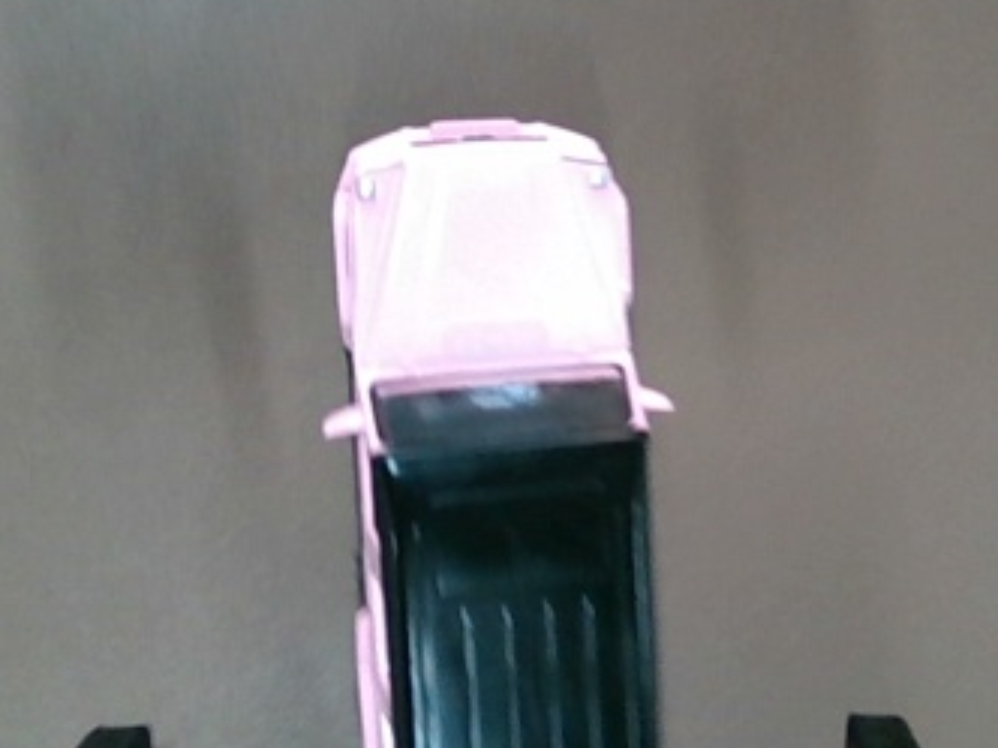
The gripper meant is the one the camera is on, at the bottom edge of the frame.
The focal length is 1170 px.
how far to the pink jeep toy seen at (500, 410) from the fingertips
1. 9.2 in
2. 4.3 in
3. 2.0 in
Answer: 3
